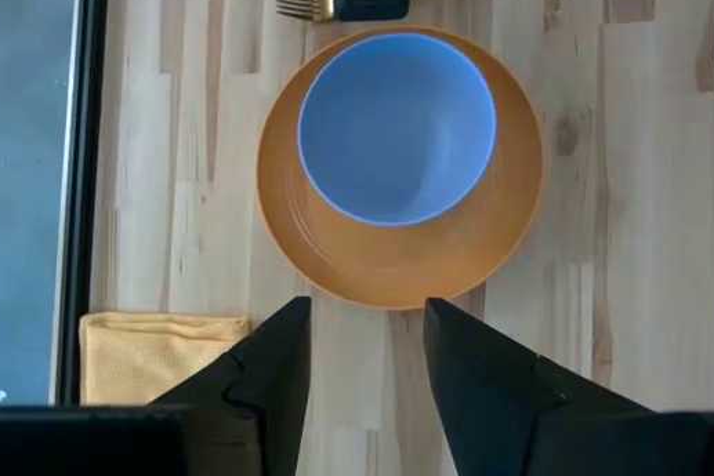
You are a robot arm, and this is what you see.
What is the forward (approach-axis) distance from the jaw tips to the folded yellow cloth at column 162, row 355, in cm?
27.7 centimetres
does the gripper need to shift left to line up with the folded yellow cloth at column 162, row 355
yep
